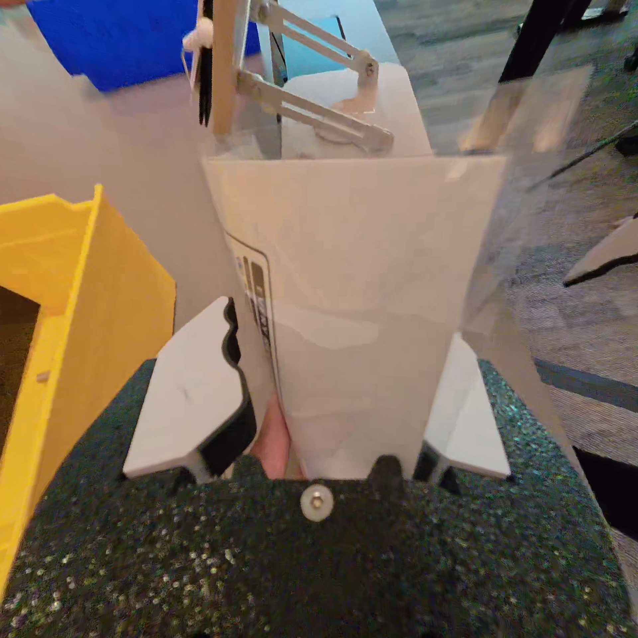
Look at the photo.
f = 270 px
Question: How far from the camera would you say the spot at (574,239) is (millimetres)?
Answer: That's 1014 millimetres.

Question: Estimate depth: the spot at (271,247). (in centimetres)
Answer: Estimated at 6.6 centimetres.

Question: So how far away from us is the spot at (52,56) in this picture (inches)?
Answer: Its depth is about 19.5 inches.

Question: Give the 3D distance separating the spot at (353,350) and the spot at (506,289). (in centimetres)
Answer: approx 112.8 centimetres

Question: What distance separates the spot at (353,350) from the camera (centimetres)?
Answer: Somewhere near 6.5 centimetres.

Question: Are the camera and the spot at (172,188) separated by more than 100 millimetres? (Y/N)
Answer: Y

